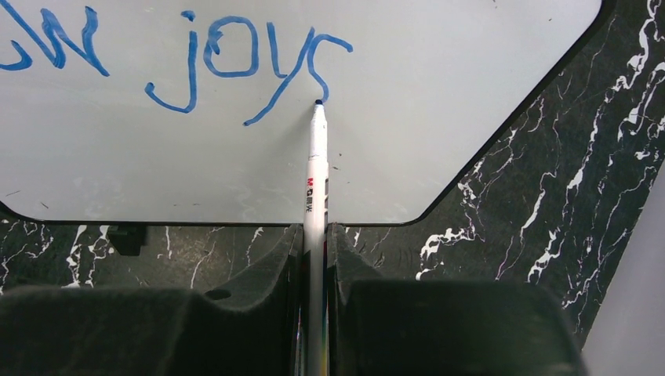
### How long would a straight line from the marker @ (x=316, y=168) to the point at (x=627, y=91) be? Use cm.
43.7 centimeters.

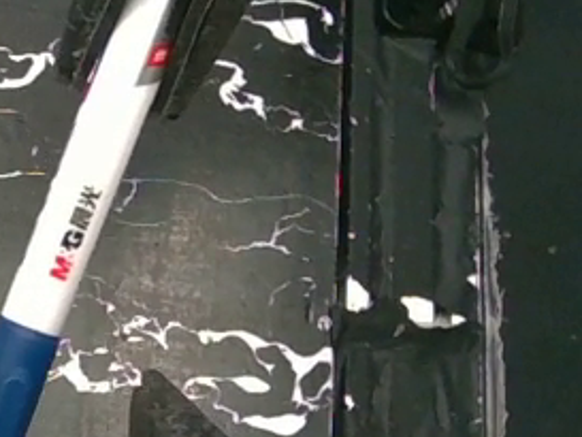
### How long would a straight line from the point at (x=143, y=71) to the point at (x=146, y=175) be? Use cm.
25.5 centimeters.

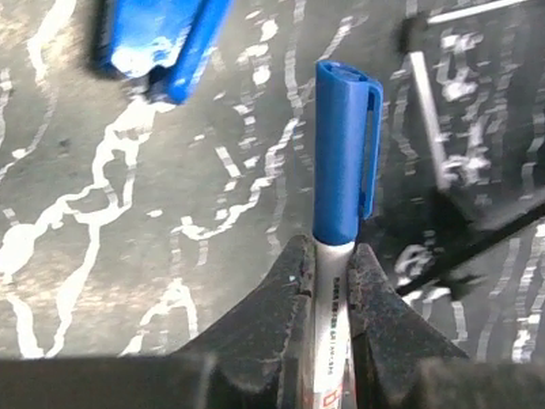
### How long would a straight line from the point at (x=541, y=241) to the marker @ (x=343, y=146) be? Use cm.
34.9 centimeters.

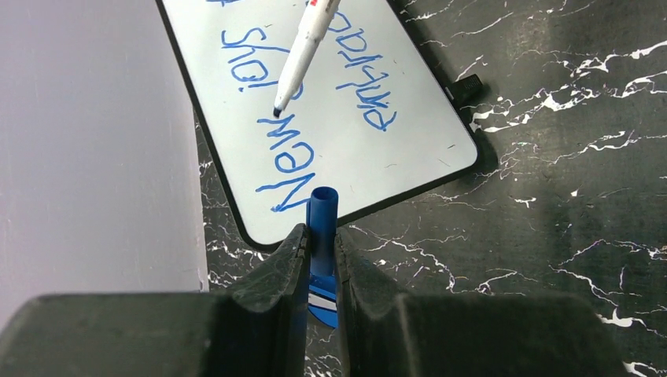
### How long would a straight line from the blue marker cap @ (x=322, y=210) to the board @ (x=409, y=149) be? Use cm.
16.6 centimeters.

